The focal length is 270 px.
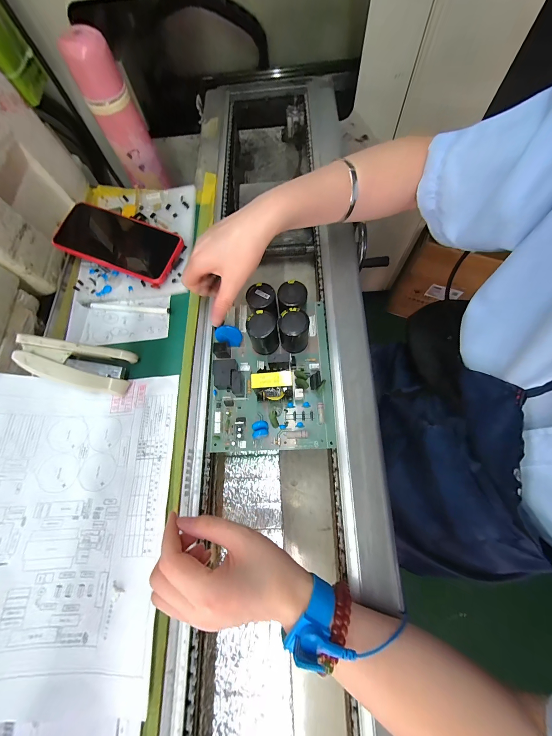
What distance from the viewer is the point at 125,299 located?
37.5cm

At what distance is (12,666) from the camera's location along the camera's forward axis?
0.234 meters

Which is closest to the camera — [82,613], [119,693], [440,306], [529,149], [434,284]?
[529,149]

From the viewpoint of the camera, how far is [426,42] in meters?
0.512

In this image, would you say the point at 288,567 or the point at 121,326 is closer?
the point at 288,567

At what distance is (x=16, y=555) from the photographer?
26.2 centimetres

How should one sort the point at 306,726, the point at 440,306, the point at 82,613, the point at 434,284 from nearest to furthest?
1. the point at 82,613
2. the point at 306,726
3. the point at 440,306
4. the point at 434,284

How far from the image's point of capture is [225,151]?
0.477 m

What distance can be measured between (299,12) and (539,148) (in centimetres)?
90.0

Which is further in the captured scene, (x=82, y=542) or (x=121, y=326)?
(x=121, y=326)

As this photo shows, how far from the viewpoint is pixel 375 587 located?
0.246 metres

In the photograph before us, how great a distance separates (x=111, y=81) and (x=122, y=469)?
519 millimetres

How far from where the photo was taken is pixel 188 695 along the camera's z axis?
0.801ft

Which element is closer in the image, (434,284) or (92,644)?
(92,644)

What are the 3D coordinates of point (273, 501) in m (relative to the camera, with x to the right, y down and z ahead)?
(-0.003, 0.185, 0.381)

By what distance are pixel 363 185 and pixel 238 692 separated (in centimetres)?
57.8

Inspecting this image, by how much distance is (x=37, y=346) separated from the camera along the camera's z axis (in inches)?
11.86

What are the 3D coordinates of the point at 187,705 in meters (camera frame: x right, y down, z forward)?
(-0.079, 0.299, 0.242)

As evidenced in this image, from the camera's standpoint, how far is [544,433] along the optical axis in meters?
0.215

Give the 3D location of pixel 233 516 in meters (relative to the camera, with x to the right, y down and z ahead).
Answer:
(-0.059, 0.202, 0.374)

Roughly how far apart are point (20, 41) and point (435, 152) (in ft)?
1.937

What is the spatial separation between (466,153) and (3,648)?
1.937 feet

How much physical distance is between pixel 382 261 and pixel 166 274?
38.0 centimetres
